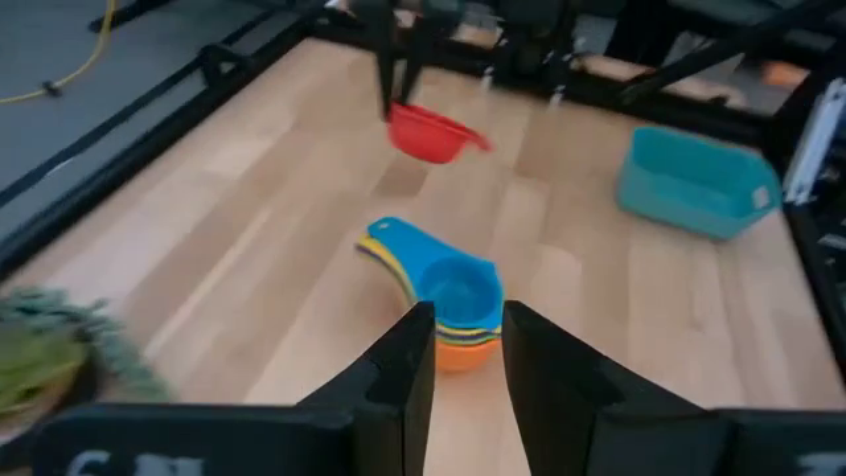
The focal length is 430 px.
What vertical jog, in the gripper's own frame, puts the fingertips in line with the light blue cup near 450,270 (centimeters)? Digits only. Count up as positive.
-8.3

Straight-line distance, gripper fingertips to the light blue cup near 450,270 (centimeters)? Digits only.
23.4

